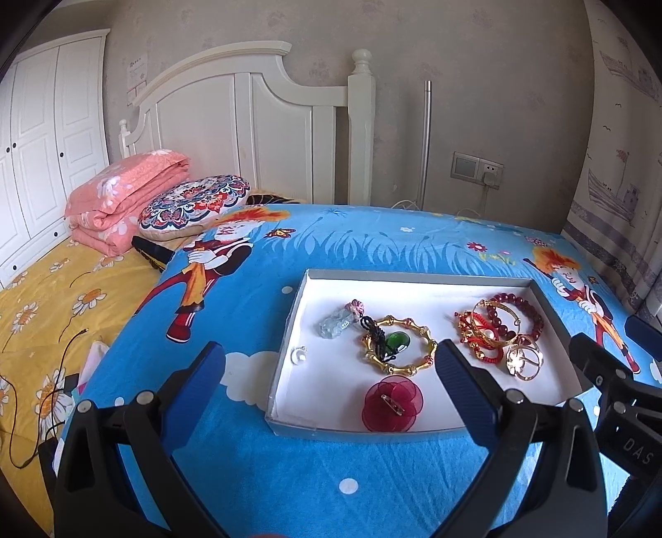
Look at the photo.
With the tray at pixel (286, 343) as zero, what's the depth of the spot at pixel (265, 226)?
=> Compared with the tray at pixel (286, 343), the spot at pixel (265, 226) is farther from the lens by 219mm.
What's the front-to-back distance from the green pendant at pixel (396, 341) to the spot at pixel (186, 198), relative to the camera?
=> The additional distance from the camera to the spot at pixel (186, 198), beyond the green pendant at pixel (396, 341), is 395mm.
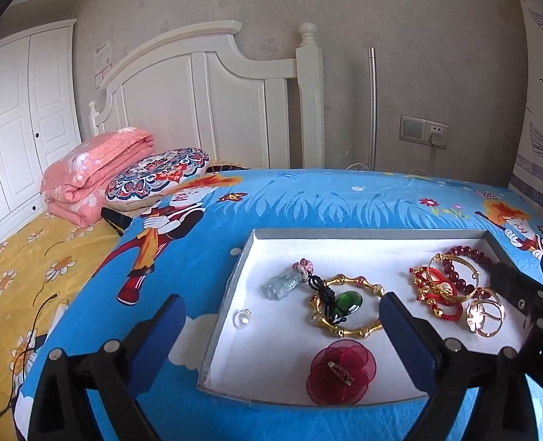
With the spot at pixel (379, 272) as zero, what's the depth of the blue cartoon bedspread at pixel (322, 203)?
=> Compared with the spot at pixel (379, 272), the blue cartoon bedspread at pixel (322, 203) is farther from the lens by 140mm.
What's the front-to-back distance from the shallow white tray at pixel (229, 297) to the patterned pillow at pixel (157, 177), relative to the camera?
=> The additional distance from the camera to the patterned pillow at pixel (157, 177), beyond the shallow white tray at pixel (229, 297), is 426mm.
